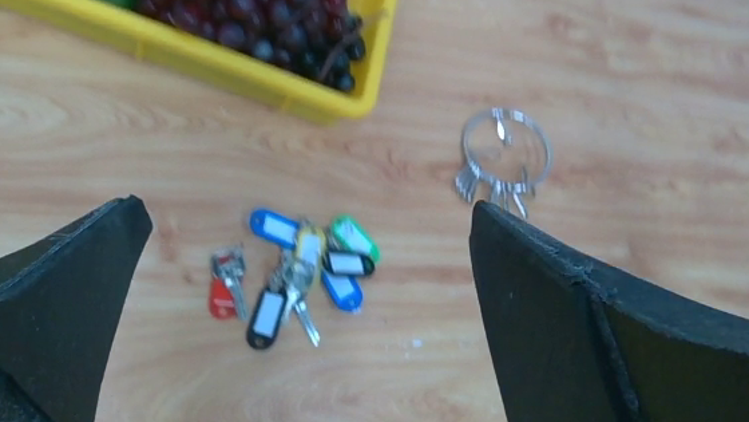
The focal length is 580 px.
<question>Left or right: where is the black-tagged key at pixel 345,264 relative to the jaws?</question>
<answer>My answer: right.</answer>
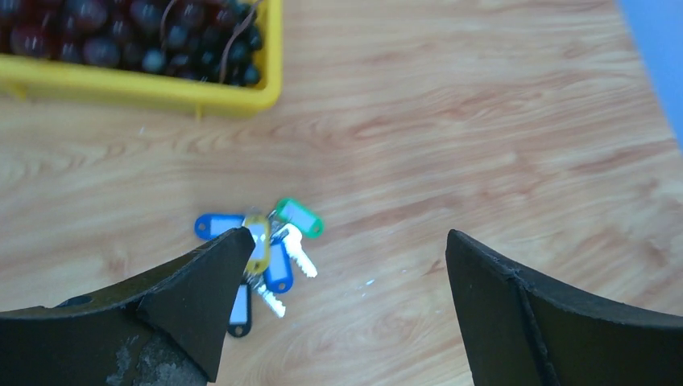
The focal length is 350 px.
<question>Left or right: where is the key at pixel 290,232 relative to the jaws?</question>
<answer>My answer: left.</answer>
